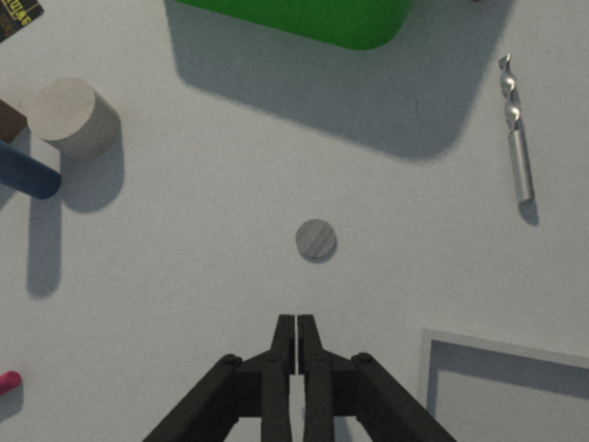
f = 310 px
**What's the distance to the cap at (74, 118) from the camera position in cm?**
19.9 cm.

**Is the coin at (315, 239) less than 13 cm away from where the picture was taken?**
Nope.

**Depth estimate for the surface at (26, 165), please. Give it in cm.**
19.2 cm.

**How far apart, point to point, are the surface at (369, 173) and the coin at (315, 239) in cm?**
5.2 cm.

